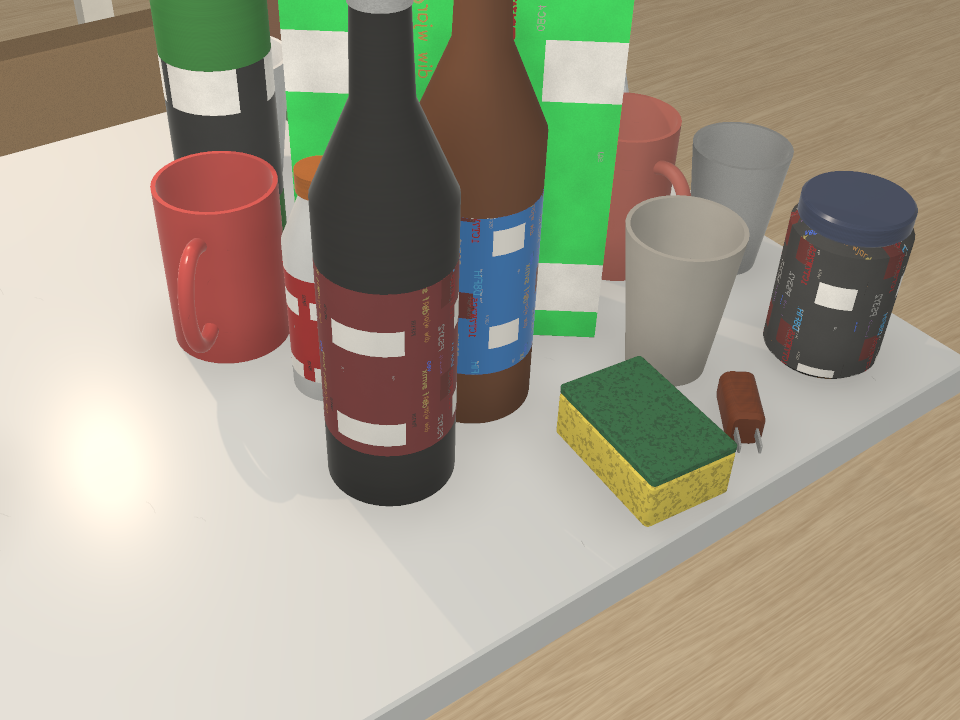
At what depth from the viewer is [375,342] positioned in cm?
58.3

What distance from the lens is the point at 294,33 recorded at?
0.655 metres

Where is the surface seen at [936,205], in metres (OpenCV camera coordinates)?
(1.071, -0.362, 2.686)

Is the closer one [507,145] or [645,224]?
[507,145]

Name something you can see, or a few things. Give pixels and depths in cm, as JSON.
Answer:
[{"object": "plug", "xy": [741, 408], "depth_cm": 69.6}, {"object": "cup", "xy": [741, 183], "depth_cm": 79.1}]

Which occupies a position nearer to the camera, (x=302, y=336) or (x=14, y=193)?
(x=302, y=336)

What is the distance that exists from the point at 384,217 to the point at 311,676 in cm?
22.9

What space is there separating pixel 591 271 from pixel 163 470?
0.978ft

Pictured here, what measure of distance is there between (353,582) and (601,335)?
26.9cm

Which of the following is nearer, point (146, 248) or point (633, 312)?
point (633, 312)

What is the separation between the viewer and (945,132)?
2973 mm

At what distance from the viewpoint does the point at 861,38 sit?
3.427 meters

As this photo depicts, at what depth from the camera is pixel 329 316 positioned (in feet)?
1.930

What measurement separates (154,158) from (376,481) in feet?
1.469

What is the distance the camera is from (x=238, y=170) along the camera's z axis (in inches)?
29.40

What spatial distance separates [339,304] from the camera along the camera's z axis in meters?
0.577

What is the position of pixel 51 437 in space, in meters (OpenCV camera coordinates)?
(-0.260, 0.047, 0.695)

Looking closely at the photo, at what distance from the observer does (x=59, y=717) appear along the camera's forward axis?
0.546 meters
